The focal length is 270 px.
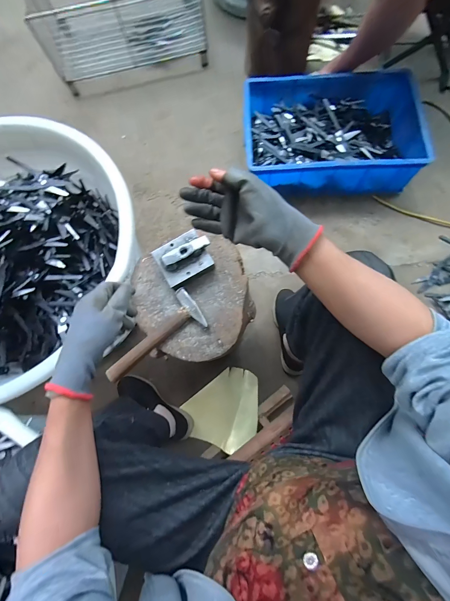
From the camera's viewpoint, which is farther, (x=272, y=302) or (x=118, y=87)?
(x=118, y=87)

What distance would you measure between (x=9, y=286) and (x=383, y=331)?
810 millimetres

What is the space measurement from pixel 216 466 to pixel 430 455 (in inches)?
12.90

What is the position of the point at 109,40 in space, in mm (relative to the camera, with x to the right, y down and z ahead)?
(-430, -967, 1001)

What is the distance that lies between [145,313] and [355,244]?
690 mm

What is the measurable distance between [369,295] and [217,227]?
0.201 metres

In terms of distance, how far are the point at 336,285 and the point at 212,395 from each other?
582 millimetres

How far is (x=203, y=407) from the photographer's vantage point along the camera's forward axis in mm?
773

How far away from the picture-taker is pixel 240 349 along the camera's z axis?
2.638 feet

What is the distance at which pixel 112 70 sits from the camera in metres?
1.047

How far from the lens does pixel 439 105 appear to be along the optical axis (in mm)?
955

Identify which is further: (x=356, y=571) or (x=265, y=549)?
(x=265, y=549)

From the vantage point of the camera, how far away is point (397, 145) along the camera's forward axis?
881 mm

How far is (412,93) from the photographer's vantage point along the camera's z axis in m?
0.791

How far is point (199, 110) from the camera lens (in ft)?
3.469

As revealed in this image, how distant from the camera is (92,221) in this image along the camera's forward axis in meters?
0.753

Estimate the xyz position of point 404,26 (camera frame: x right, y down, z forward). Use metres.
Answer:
(0.450, -0.687, 0.675)

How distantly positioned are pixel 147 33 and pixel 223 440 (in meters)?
1.438

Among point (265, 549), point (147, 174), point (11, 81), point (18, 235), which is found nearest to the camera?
point (265, 549)

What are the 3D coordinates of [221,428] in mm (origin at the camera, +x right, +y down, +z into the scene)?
(-9, 354, 744)

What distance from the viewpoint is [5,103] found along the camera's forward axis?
4.155 ft

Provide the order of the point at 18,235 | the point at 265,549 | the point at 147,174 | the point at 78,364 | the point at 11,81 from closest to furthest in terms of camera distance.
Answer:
the point at 265,549 → the point at 78,364 → the point at 18,235 → the point at 147,174 → the point at 11,81
